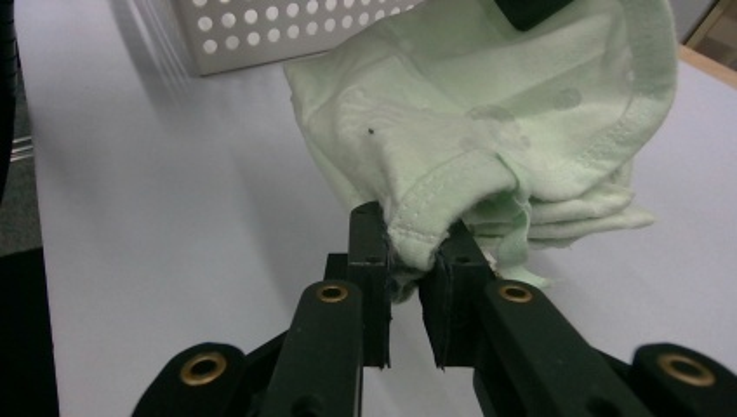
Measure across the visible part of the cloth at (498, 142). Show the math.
True size: about 10.9 cm
Opposite edges: (308, 142), (644, 142)
Apparent size = 644 - 308 = 336 px
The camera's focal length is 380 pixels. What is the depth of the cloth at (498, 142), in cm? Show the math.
Distance from the camera = focal length * true size / apparent size = 380 * 10.9 / 336 = 12.3 cm
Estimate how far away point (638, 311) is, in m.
0.179
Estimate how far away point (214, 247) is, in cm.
18.1
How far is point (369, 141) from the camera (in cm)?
11.5
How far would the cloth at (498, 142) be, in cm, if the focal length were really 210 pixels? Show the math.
Distance from the camera = focal length * true size / apparent size = 210 * 10.9 / 336 = 6.8 cm
